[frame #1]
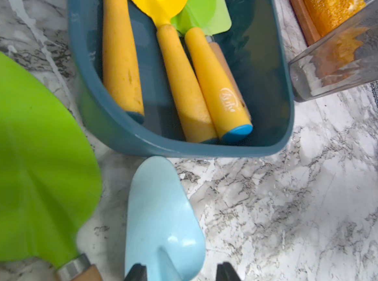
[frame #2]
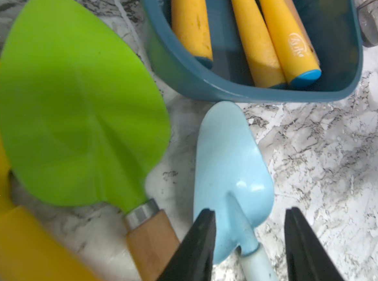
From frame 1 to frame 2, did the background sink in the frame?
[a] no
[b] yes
[a] no
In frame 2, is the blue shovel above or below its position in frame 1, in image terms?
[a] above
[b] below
[a] above
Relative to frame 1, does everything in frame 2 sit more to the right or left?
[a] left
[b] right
[b] right
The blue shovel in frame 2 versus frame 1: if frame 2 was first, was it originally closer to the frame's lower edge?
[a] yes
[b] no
[b] no
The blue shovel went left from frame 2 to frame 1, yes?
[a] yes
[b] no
[a] yes
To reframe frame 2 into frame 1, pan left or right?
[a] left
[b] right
[b] right
